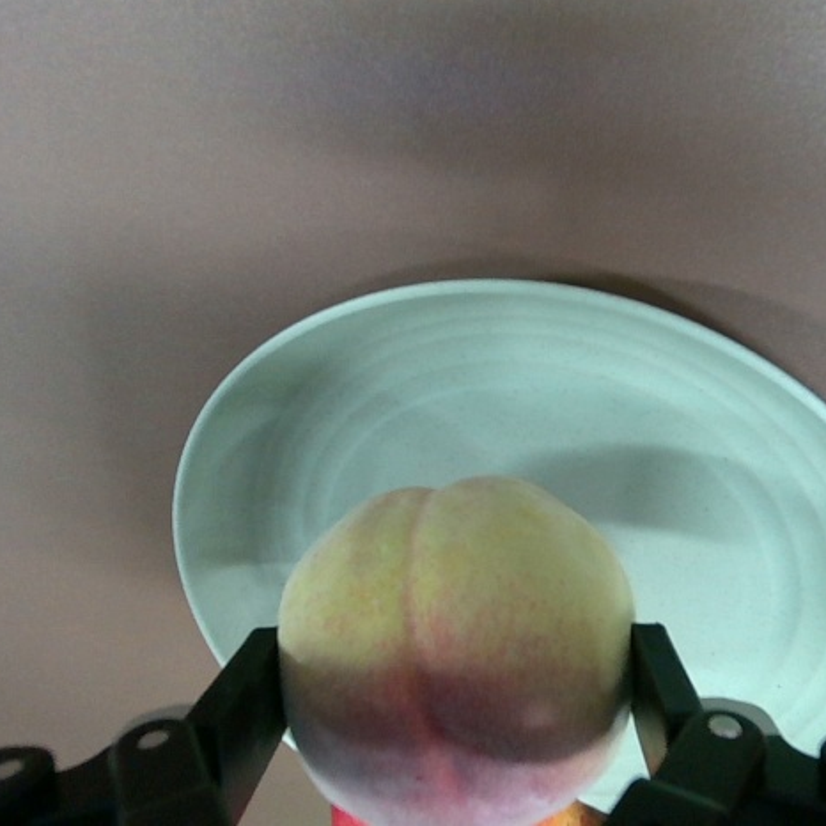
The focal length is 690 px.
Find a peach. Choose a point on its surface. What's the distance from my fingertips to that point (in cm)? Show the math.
Where the fingertips would meet: pixel (460, 653), depth ≈ 16.4 cm
Peach: pixel (456, 623), depth ≈ 12.5 cm
Ahead = object depth - fingertip depth = 12.5 - 16.4 = -3.9 cm
Right of the fingertips ≈ 0.2 cm
Down from the fingertips ≈ -2.0 cm
Total distance = sqrt(ahead^2 + right^2 + down^2) = sqrt((-3.9)^2 + 0.2^2 + (-2.0)^2) = 4.4 cm
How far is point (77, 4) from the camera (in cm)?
17.0
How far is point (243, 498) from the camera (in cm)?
21.7
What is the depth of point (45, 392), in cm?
23.4
